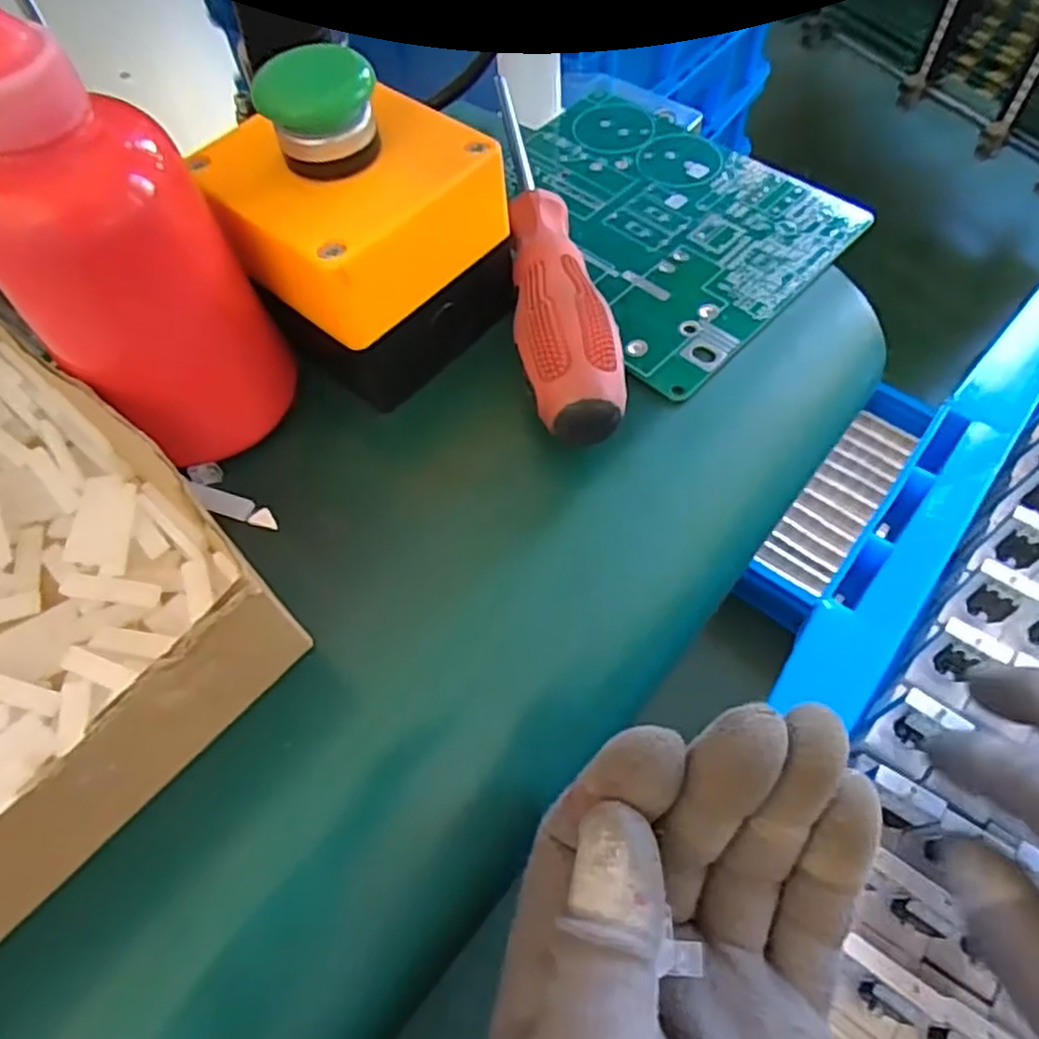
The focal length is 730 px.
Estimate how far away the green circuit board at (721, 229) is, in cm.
29.1
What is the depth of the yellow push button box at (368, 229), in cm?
23.4
